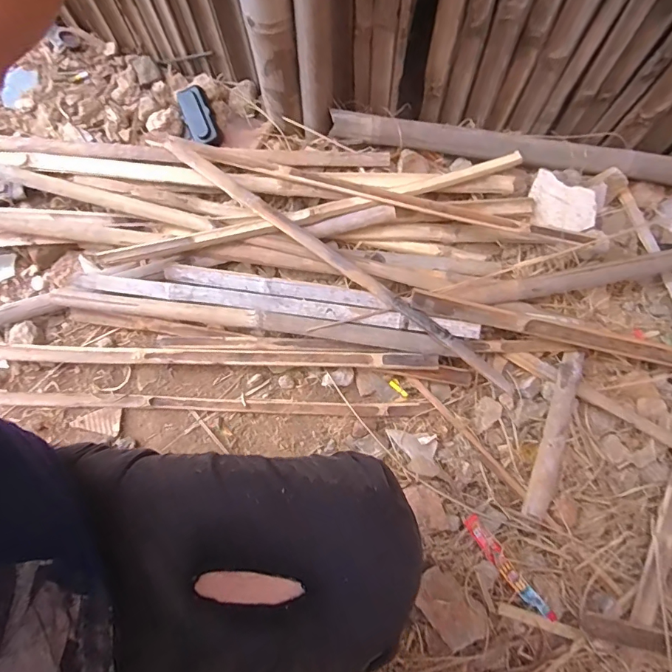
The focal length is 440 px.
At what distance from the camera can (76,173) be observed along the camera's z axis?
30.55 inches

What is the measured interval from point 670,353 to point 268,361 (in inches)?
25.23

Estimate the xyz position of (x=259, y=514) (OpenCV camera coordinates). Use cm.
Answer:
(-5.6, 13.1, 32.2)

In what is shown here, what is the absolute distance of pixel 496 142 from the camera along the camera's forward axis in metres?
0.76

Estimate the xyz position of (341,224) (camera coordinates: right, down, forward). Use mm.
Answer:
(9, -185, 730)

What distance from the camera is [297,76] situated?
69.2 centimetres

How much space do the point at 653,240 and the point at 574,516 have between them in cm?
50.6

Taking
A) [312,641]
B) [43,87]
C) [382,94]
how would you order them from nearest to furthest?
[312,641] < [382,94] < [43,87]

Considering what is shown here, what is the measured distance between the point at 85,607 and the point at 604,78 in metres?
0.89

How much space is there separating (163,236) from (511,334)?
0.60 meters

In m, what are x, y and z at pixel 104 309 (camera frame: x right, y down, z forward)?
(-0.392, -0.046, 0.741)

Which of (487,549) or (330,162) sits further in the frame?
(330,162)

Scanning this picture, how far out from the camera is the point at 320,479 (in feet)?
1.13

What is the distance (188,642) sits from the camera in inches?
12.47

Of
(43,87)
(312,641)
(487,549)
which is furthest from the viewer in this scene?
(43,87)

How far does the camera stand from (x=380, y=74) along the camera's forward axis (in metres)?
0.71

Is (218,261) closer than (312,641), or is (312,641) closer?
(312,641)

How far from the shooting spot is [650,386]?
720mm

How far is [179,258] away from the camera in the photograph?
29.20 inches

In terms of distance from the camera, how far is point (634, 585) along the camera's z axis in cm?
64.7

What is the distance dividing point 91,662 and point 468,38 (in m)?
0.81

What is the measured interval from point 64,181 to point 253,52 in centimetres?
39.2
